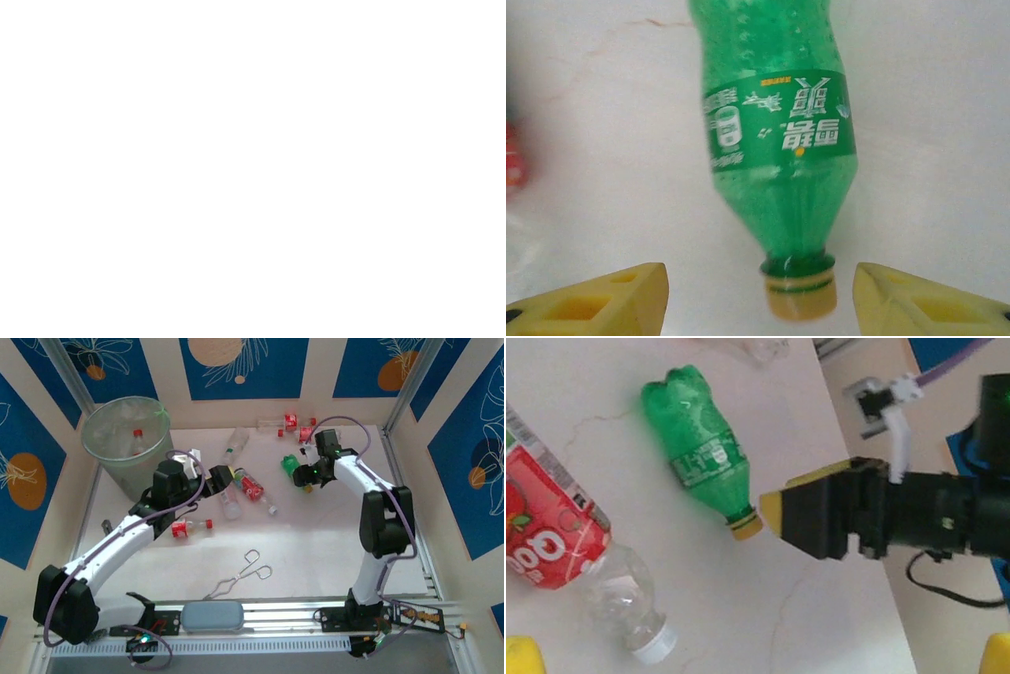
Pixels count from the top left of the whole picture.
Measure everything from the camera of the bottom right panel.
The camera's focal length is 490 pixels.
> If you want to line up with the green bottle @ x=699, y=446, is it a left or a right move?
I'm going with left.
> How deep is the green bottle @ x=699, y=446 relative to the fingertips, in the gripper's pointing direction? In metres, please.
0.317 metres or so.
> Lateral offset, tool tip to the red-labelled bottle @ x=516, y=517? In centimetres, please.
Estimate: 13.3 centimetres to the left.
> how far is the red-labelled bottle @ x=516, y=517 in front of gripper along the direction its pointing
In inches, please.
6.3 inches along the approach axis.
